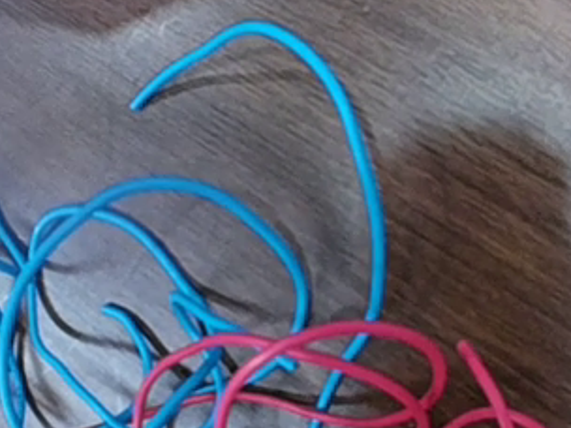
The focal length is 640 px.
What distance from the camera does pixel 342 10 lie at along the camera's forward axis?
0.120m

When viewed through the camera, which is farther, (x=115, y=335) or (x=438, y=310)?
(x=115, y=335)

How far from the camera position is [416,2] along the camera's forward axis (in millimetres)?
115

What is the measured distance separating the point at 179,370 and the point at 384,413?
0.139 feet

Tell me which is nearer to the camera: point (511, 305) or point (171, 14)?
point (511, 305)

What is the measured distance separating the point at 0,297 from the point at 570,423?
0.129m

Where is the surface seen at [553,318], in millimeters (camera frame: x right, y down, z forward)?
(48, 19, 107)

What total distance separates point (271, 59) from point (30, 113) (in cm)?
6.0

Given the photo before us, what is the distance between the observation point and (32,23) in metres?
0.142

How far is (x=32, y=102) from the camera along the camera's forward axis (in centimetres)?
14.1

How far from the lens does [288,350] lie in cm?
10.8

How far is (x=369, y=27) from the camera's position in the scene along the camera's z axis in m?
0.118

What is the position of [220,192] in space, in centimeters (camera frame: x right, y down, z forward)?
(-1.3, -0.4, 12.6)

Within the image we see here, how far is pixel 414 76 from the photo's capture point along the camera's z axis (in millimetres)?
115

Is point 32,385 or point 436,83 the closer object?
point 436,83

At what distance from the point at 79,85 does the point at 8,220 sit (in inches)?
1.42

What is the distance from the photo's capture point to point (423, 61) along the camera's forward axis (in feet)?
0.377

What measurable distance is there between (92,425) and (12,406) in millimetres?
19

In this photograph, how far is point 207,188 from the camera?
0.413 feet

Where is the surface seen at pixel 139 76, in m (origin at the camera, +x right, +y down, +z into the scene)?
(-0.032, -0.029, 0.132)
